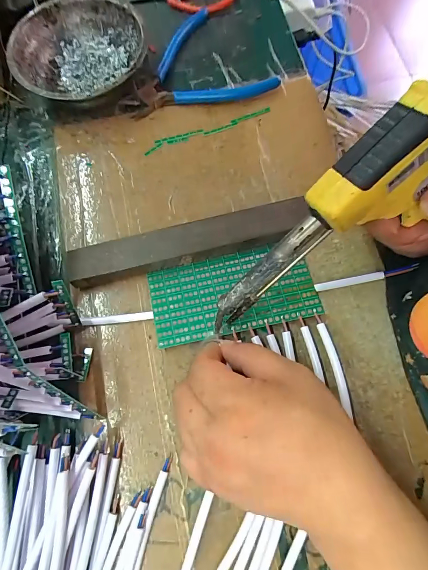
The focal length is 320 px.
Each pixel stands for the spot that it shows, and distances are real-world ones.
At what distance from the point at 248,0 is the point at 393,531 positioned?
492 millimetres

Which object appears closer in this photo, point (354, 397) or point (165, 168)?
point (354, 397)

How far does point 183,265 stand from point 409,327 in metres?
0.174

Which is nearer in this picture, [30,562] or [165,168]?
[30,562]

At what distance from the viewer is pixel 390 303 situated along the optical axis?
0.252 m

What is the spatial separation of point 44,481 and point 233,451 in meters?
0.149

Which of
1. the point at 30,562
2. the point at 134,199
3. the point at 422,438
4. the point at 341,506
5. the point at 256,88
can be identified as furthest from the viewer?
the point at 256,88

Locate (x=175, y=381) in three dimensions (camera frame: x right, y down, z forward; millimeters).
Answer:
(-30, 75, 240)

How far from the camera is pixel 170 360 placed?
0.244 metres

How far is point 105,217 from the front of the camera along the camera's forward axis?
0.283 meters

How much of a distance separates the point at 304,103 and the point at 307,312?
0.693 ft

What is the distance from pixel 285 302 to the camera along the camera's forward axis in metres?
0.252

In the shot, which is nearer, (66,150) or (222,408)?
(222,408)

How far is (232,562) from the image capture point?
0.200 meters

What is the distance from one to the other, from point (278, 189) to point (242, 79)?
0.437ft

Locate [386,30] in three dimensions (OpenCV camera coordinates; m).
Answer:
(0.827, -1.220, 1.639)

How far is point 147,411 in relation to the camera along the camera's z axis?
233 millimetres

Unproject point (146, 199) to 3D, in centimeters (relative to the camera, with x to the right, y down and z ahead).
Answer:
(-6.2, -7.7, 29.1)

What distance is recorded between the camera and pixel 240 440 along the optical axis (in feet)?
0.508

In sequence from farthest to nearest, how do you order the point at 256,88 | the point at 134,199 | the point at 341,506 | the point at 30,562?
the point at 256,88
the point at 134,199
the point at 30,562
the point at 341,506

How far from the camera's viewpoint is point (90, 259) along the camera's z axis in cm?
25.4

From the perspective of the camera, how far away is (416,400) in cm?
23.3

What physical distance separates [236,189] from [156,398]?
0.192 m
